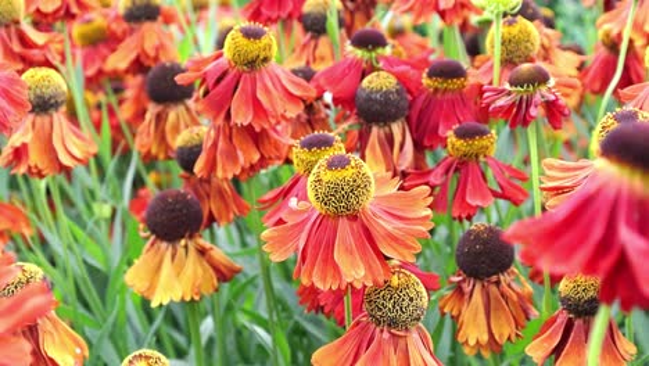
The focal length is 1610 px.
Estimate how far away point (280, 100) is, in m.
0.548
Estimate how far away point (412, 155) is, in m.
0.568
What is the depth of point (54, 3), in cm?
62.4
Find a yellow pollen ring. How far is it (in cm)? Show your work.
Position in the image: (340, 185)
Edge pixels: (308, 194), (372, 176)
Apparent size = √((372 − 308)² + (194 − 176)²) = 66 px
Physical size ≈ 1.9 cm
Depth = focal length × physical size / apparent size = 1610 × 1.9 / 66 = 46.3 cm
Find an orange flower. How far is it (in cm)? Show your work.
Position in the image: (350, 226)
Edge pixels: (265, 250), (429, 203)
Apparent size = √((429 − 265)² + (250 − 203)²) = 171 px
Physical size ≈ 4.9 cm
Depth = focal length × physical size / apparent size = 1610 × 4.9 / 171 = 46.1 cm
